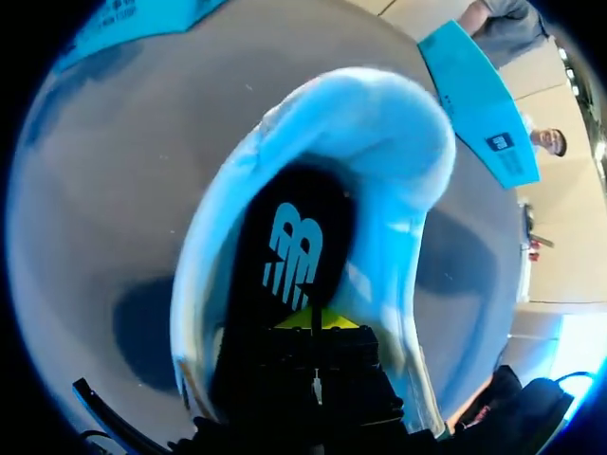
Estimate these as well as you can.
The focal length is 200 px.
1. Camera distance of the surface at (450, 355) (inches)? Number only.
8.8
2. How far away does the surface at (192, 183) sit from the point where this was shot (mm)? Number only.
115
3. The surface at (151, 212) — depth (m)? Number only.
0.102
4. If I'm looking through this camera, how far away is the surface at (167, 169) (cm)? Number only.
10.7
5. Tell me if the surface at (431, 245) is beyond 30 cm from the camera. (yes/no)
no
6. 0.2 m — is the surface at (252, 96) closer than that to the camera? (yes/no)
yes
